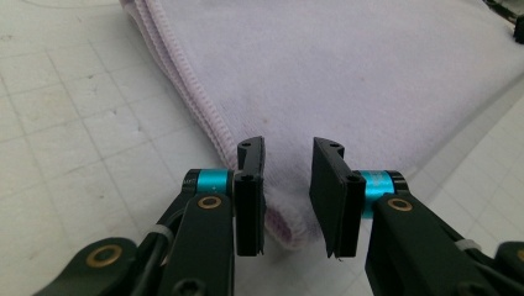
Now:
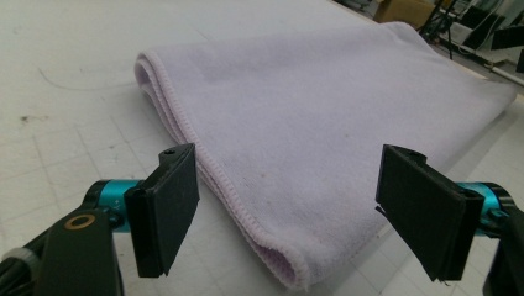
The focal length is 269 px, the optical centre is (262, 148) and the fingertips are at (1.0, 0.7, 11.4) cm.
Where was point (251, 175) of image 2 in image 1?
[252, 121]
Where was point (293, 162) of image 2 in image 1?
[300, 106]
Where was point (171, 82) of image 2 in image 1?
[160, 2]
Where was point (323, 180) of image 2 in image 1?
[332, 129]
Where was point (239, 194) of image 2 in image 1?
[236, 144]
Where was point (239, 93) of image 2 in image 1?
[238, 23]
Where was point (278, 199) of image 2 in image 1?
[280, 150]
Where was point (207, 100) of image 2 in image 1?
[203, 29]
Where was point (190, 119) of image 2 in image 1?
[185, 49]
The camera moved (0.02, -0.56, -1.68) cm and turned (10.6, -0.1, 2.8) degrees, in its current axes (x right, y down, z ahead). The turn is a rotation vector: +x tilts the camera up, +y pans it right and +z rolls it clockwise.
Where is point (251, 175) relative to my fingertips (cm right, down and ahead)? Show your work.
Match in image 1: (252, 121)
Lens distortion: small
Without the rotation = (252, 121) rotated by (-10.6, 0.1, -2.8) degrees = (252, 171)
Parallax in y = 171 - 175 = -4 px, too small to triangulate
Depth by eye ≈ 14.5 cm
Right of the camera = (x - centre x) * depth / focal length = (251 - 262) * 14.5 / 269 = -0.6 cm
Down from the camera = (y - centre y) * depth / focal length = (175 - 148) * 14.5 / 269 = 1.5 cm
Offset = (right, down, depth) - fingertips = (-0.6, 1.5, 14.5) - (1.0, 0.7, 11.4) = (-1.6, 0.8, 3.1) cm
Between the fingers? no
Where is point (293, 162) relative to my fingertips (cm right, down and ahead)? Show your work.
Match in image 1: (300, 106)
Lens distortion: small, but the point shifts too little to triangulate reliably
Depth by eye ≈ 16.0 cm
Right of the camera = (x - centre x) * depth / focal length = (293 - 262) * 16.0 / 269 = 1.8 cm
Down from the camera = (y - centre y) * depth / focal length = (162 - 148) * 16.0 / 269 = 0.8 cm
Offset = (right, down, depth) - fingertips = (1.8, 0.8, 16.0) - (1.0, 0.7, 11.4) = (0.8, 0.1, 4.6) cm
Between the fingers? no
